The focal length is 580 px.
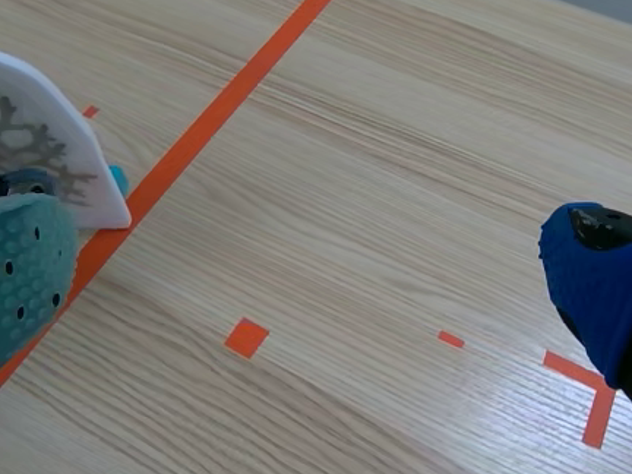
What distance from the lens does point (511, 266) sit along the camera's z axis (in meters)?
0.36

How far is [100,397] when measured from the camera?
33.2 centimetres

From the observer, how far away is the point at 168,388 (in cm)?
33.4

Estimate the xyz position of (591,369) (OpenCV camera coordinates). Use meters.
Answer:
(0.163, 0.079, 0.330)

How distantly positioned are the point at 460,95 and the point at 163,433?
311 millimetres

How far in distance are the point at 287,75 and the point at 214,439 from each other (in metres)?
0.27

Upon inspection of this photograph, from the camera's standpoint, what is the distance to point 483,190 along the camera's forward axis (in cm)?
39.1

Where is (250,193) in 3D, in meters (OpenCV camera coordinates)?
(-0.044, -0.030, 0.395)

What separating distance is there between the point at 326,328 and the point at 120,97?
0.24 m

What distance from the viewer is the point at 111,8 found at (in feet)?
1.60

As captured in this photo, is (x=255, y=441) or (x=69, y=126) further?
(x=255, y=441)

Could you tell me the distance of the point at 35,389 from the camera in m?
0.34

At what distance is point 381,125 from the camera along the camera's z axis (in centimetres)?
42.1

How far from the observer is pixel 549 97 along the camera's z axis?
431 millimetres

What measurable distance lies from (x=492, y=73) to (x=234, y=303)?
270 millimetres

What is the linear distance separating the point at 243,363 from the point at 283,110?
0.19 metres

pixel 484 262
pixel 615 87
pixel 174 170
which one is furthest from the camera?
pixel 615 87

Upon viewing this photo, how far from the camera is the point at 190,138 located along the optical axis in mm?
419

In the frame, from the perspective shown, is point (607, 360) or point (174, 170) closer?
point (607, 360)

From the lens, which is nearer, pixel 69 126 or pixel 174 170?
pixel 69 126

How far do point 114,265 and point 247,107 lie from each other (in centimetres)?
15.0

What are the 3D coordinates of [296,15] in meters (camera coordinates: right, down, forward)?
(-0.017, -0.189, 0.480)

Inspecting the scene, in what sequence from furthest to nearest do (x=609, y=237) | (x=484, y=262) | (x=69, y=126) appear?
1. (x=484, y=262)
2. (x=69, y=126)
3. (x=609, y=237)
